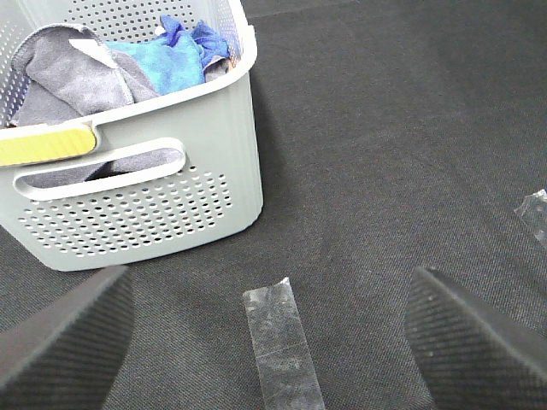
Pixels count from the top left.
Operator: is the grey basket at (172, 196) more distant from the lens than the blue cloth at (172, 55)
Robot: Nope.
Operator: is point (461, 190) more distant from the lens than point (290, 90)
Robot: Nope.
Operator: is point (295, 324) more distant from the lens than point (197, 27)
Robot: Nope.
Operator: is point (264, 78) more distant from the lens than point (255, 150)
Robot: Yep.
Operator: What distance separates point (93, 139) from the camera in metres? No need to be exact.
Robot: Roughly 0.27 m.
